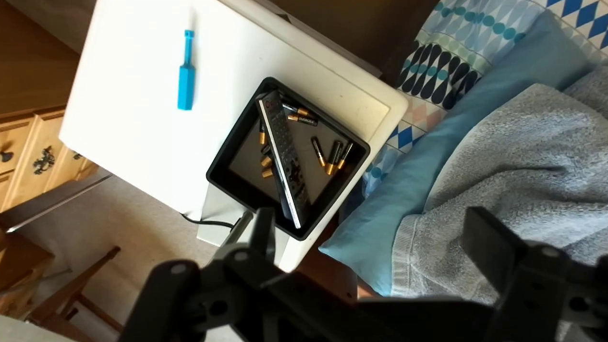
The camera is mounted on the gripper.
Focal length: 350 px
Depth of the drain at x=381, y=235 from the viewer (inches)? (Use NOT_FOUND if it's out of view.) NOT_FOUND
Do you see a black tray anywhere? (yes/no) yes
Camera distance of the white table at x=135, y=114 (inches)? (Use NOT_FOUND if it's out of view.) 22.1 in
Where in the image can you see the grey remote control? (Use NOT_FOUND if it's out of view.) x=285, y=152
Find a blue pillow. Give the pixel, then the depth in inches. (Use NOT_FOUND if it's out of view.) x=384, y=205, 19.5 in
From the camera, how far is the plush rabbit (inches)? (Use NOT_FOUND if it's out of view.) NOT_FOUND
